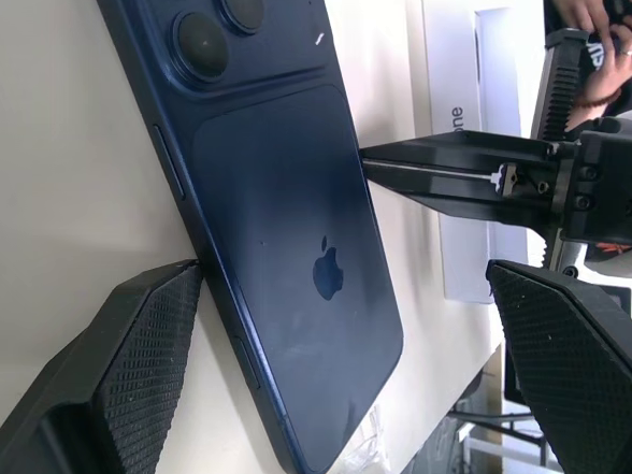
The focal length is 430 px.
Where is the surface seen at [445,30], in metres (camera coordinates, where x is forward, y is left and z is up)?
(0.213, -0.066, 0.105)

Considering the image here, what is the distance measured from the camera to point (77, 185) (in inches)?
3.05

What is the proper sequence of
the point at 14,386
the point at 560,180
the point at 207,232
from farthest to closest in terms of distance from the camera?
the point at 560,180 > the point at 207,232 > the point at 14,386

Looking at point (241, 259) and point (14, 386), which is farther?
point (241, 259)

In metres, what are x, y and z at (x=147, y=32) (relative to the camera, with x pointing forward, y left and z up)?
(0.079, 0.032, 0.039)

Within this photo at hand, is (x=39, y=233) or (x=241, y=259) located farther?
(x=241, y=259)

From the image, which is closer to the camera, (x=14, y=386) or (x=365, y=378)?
(x=14, y=386)

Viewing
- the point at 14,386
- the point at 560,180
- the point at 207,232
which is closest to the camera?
the point at 14,386

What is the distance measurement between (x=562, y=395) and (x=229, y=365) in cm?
7.3

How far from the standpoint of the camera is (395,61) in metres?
0.188

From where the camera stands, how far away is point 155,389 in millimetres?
71

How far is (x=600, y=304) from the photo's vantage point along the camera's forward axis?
7.2 cm

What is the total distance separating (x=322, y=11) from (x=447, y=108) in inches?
4.53

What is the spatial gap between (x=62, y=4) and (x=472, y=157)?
0.123 meters

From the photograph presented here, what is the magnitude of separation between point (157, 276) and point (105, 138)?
0.029m

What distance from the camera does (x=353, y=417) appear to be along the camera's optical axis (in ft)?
0.438

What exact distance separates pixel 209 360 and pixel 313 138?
0.066m

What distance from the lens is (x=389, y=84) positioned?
0.601ft

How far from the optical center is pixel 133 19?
78 millimetres

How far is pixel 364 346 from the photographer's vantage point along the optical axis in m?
0.141

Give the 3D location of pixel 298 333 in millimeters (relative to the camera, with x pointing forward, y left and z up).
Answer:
(112, 5, -26)

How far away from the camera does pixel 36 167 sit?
0.071 meters

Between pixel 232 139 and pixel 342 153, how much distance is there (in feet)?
0.150
